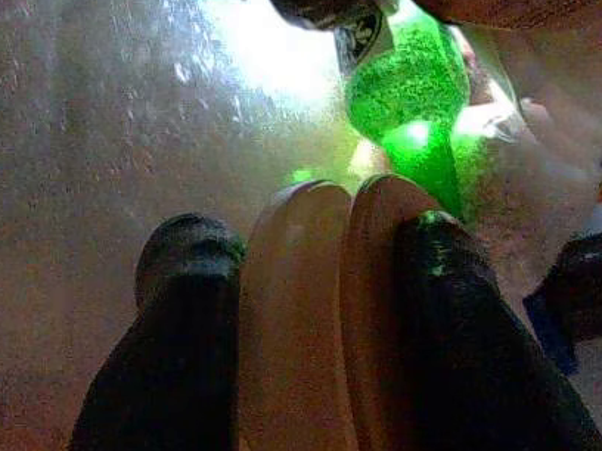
Query: What's the distance from my viewpoint to the spot at pixel [374, 391] (centimetres)? Reply in plain English.
Result: From the lens, the spot at pixel [374, 391] is about 6.8cm away.
Query: Figure out whether the spot at pixel [378, 305] or the spot at pixel [515, 46] is nearer the camera. Reply in plain English.
Result: From the camera's viewpoint, the closer of the spot at pixel [515, 46] and the spot at pixel [378, 305] is the spot at pixel [378, 305].
Query: Estimate how far from the lens the spot at pixel [189, 295] is. Report lengths in centimetres. Reply in plain English.
Result: The camera is separated from the spot at pixel [189, 295] by 7.3cm.
Query: From this vantage point, how far off is the spot at pixel [366, 298] (centimetres)? Reply in plain English.
Result: The z-distance from the camera to the spot at pixel [366, 298] is 7.5cm.
